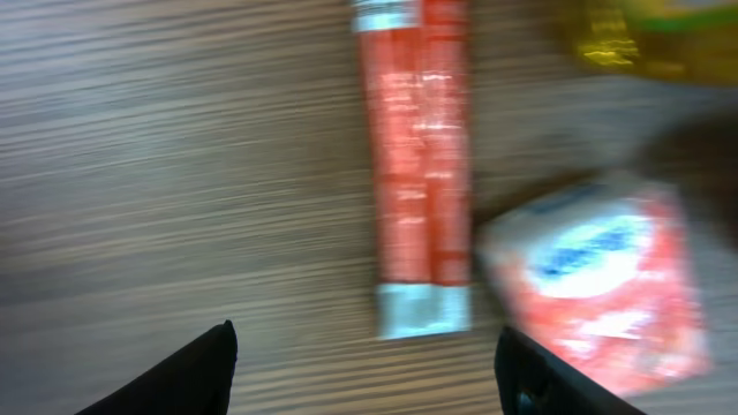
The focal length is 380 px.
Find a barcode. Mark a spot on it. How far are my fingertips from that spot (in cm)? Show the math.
Where the fingertips would meet: pixel (364, 344), depth ~ 9.5 cm
Barcode: pixel (400, 17), depth ~ 10.6 cm
Ahead = object depth - fingertip depth = 10.6 - 9.5 = 1.1 cm
Right of the fingertips ~ 1.0 cm
Down from the fingertips ~ -8.9 cm
Total distance = sqrt(ahead**2 + right**2 + down**2) = sqrt(1.1**2 + 1.0**2 + (-8.9)**2) = 9.0 cm
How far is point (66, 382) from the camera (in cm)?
15.7
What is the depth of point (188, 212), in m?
0.135
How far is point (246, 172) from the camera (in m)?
0.130
